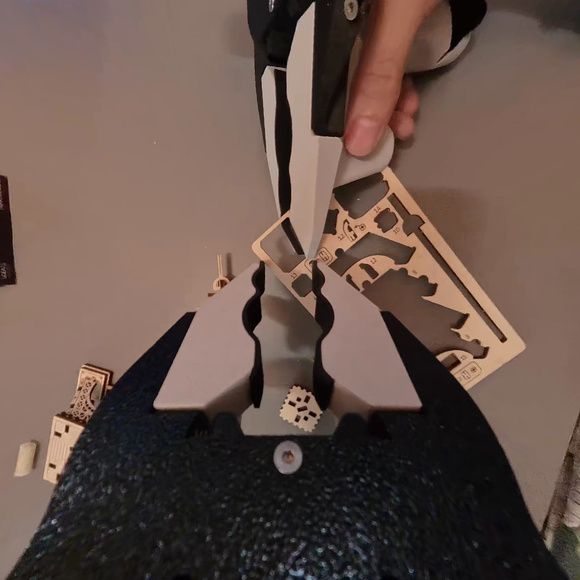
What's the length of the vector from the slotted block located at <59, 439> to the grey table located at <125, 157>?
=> They're about 0.205 meters apart.
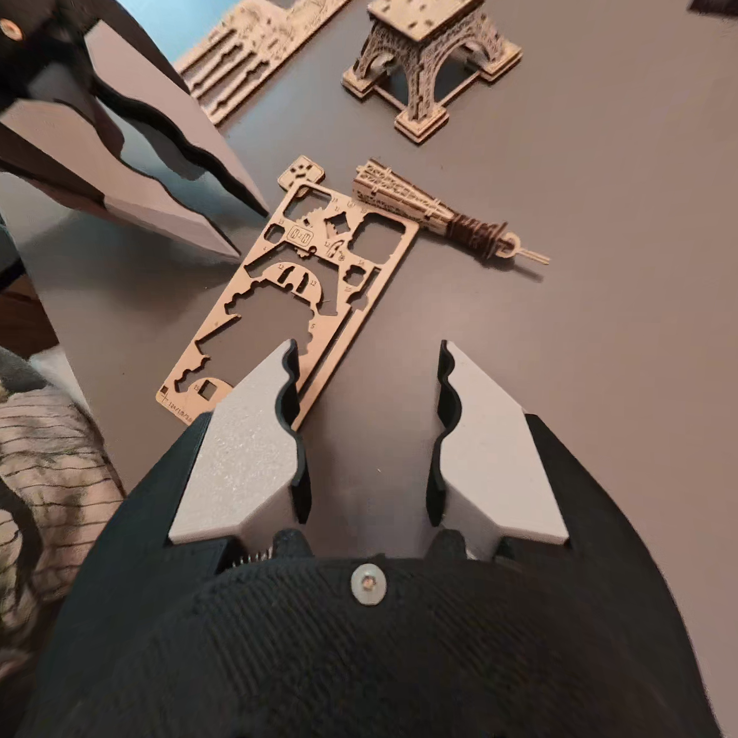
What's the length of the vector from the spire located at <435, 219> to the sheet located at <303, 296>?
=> They're about 0.084 meters apart.
